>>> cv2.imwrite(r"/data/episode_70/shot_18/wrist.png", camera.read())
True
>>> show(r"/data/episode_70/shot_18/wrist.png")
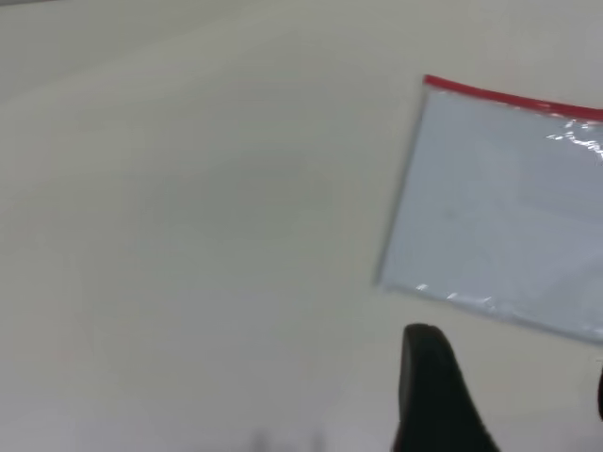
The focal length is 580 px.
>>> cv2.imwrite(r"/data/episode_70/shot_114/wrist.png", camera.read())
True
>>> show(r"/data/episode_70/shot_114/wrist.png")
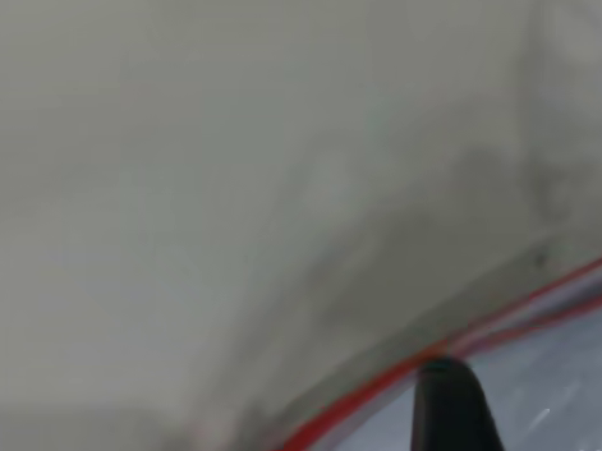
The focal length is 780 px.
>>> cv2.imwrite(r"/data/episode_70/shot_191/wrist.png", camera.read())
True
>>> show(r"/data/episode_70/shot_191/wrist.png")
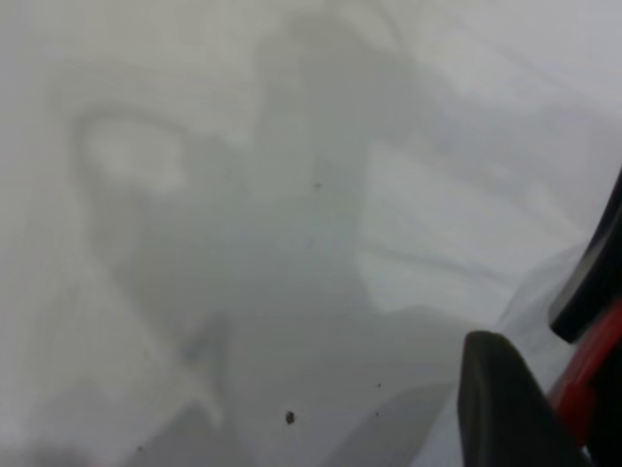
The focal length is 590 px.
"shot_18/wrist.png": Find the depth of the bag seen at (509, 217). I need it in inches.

22.0

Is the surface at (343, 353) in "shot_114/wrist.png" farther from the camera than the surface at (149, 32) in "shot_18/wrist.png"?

No.

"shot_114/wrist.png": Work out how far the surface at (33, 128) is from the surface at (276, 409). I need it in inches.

6.3

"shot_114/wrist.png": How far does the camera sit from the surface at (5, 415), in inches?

12.0

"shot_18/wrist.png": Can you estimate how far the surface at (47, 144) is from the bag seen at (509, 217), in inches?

18.0

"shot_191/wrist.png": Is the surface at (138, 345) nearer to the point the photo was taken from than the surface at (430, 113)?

Yes.

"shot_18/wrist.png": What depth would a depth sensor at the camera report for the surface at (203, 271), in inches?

20.9

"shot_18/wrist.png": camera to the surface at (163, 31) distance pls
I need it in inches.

25.0

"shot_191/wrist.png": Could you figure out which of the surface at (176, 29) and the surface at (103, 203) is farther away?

surface at (176, 29)

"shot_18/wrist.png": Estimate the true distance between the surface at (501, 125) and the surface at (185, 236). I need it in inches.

13.4

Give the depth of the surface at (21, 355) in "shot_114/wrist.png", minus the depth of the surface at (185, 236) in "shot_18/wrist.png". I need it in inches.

-9.1

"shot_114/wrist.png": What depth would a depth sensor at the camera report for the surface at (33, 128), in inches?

13.3

